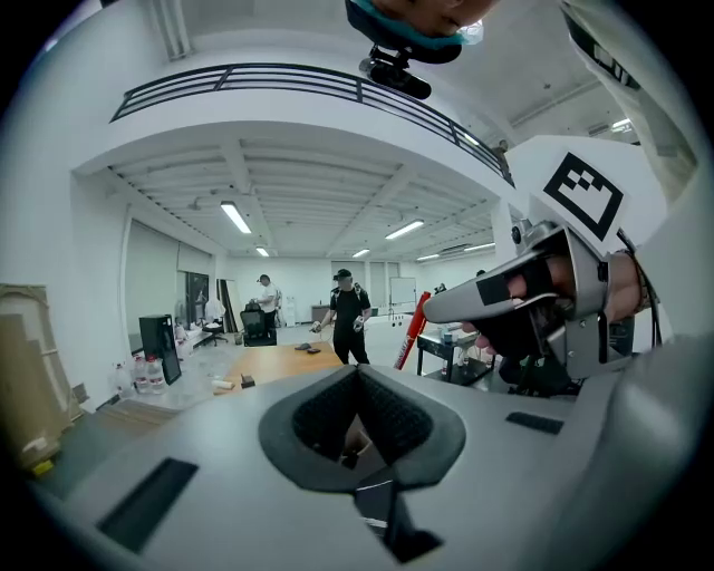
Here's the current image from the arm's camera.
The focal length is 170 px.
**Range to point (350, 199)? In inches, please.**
100.5 inches

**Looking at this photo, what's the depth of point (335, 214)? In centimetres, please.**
310.3 centimetres

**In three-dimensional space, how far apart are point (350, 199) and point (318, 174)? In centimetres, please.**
72.2 centimetres

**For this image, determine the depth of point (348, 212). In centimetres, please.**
300.5 centimetres

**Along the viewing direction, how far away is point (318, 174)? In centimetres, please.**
196.0 centimetres

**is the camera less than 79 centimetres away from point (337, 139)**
Nope

